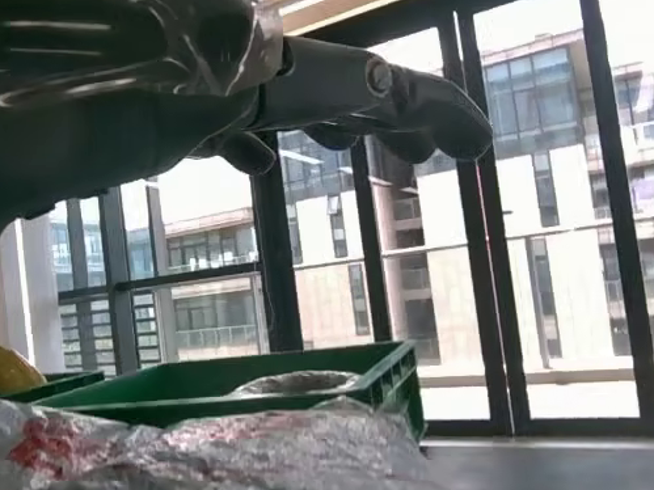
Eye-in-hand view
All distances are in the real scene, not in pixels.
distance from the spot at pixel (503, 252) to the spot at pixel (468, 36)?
56 cm.
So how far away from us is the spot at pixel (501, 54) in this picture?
146 cm.
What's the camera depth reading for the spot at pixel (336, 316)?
166 cm.
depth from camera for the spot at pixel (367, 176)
161 cm.
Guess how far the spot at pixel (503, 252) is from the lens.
146 cm.
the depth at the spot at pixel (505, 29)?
144 cm.
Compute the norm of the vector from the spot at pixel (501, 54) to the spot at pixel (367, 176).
48 cm.
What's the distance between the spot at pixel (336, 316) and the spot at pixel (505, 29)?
90 cm.
